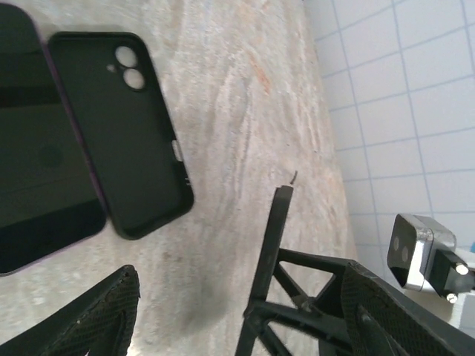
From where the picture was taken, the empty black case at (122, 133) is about 22 centimeters away.
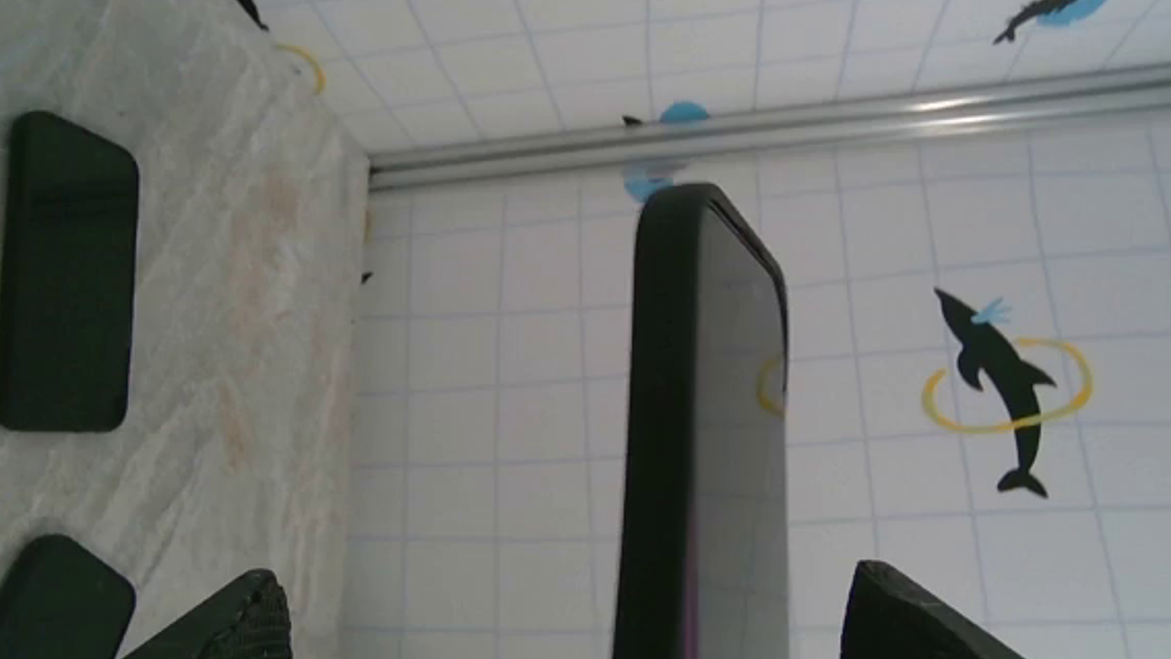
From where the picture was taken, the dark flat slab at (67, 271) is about 39 centimeters away.
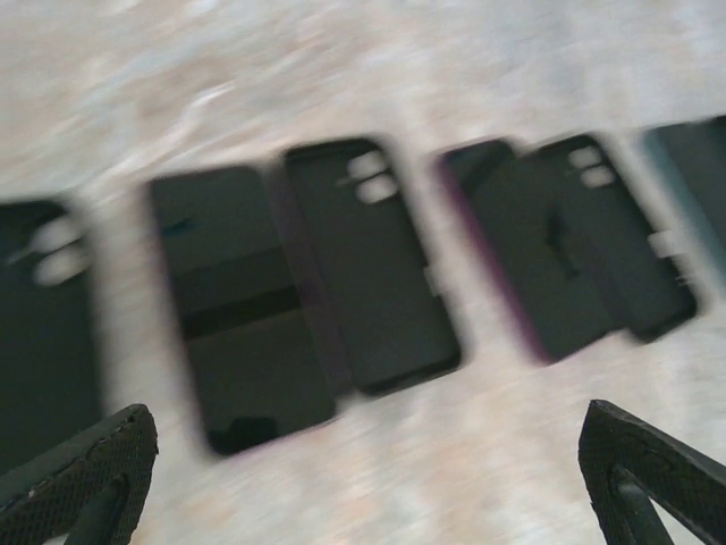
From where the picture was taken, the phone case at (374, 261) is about 25 centimeters away.
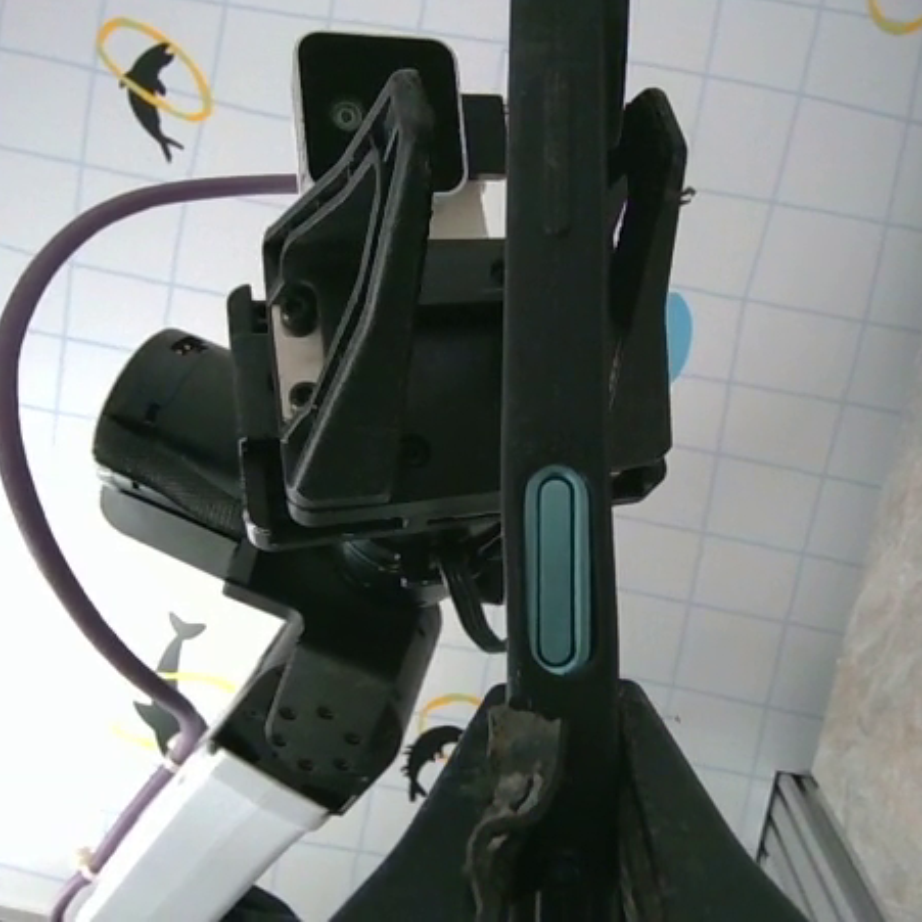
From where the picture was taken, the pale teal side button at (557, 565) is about 7 centimeters away.
